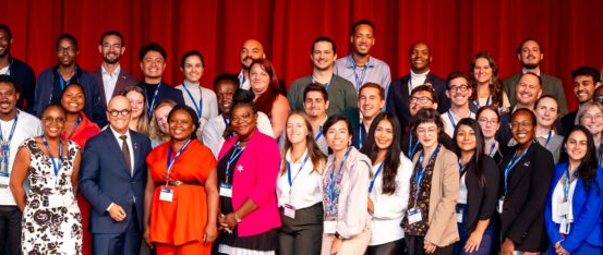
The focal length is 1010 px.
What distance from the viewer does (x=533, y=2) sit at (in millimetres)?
8874

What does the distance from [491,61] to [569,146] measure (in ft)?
3.63

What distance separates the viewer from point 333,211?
5839 mm

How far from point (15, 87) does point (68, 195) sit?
843 millimetres

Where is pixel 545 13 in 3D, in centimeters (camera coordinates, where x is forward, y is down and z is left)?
(885, -97, -207)

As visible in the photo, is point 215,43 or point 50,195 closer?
point 50,195

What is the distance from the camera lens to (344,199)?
18.9ft

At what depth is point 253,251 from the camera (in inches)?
231

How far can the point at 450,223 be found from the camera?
5.78 metres

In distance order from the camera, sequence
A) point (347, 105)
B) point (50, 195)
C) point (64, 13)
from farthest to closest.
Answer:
1. point (64, 13)
2. point (347, 105)
3. point (50, 195)

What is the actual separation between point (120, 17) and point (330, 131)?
3469 mm

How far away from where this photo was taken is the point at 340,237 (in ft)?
19.0

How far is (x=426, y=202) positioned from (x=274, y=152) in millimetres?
915

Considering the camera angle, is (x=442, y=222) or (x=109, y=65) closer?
(x=442, y=222)

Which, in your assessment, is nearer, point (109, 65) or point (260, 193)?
point (260, 193)

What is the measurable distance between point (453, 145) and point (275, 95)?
1197 mm

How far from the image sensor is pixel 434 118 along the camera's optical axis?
5.87 meters

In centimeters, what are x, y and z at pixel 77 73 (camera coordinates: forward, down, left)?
(701, -38, 157)

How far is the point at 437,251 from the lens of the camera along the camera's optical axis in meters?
5.81

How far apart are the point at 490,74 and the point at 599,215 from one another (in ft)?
4.36

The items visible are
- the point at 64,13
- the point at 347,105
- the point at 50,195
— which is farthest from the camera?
the point at 64,13

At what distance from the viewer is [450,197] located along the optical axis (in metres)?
5.73

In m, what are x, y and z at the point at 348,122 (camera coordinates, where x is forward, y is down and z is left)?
(5.92, -0.03, -0.27)
